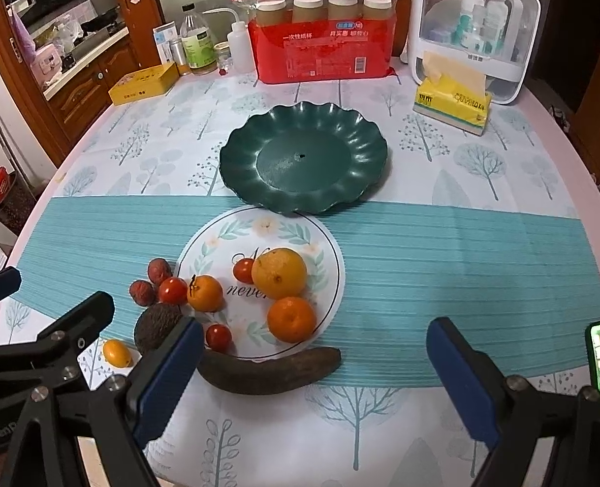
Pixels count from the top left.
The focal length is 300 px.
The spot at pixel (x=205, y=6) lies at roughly 57.0 cm from the camera.
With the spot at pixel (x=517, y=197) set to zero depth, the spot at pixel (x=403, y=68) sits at 22.8 cm.
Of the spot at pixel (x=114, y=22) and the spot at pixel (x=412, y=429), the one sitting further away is the spot at pixel (x=114, y=22).
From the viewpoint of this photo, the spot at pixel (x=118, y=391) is 7.2 cm away.
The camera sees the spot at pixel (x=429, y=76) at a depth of 43.9 cm.
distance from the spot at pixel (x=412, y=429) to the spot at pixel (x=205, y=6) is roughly 92.6 cm
